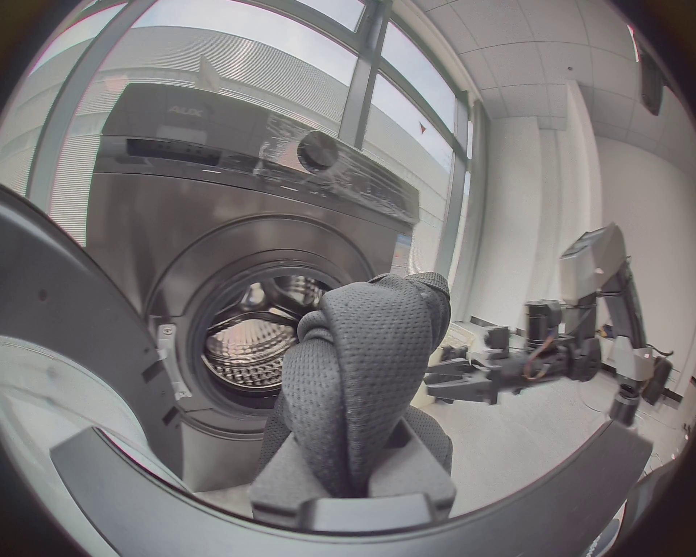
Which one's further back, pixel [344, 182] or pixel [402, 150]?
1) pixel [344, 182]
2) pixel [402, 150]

2

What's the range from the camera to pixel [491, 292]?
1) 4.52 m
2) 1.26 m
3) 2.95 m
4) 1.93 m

4

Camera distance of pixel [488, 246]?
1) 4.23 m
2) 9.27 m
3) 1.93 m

3

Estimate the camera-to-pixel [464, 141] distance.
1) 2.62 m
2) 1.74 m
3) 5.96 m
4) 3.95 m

2

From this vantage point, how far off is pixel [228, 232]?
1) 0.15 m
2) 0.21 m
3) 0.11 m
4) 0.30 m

2

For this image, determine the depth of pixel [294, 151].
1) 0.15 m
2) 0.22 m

2

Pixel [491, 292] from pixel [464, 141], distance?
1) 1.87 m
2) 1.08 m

1

